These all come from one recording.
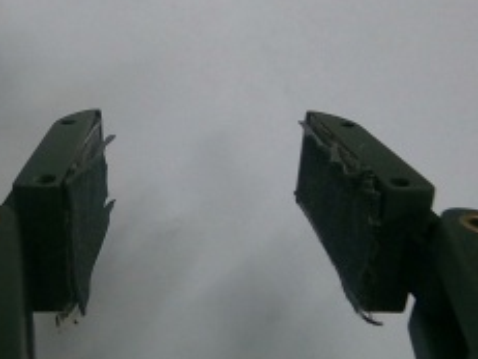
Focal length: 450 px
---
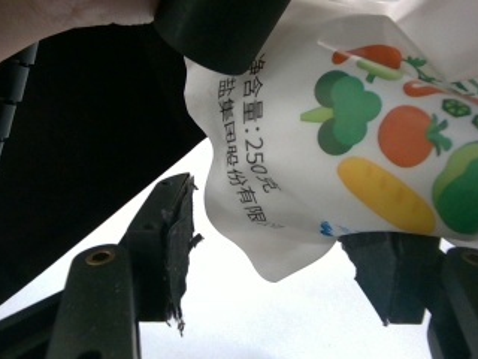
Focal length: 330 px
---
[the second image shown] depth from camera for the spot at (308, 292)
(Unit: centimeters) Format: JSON {"estimate_cm": 22.9}
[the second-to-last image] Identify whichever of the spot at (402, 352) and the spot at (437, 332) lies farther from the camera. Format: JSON {"estimate": "spot at (402, 352)"}
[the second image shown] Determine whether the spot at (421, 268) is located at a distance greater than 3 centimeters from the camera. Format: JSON {"estimate": true}
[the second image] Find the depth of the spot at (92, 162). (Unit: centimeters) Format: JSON {"estimate_cm": 106.9}
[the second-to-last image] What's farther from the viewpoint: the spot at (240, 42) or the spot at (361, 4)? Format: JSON {"estimate": "spot at (361, 4)"}
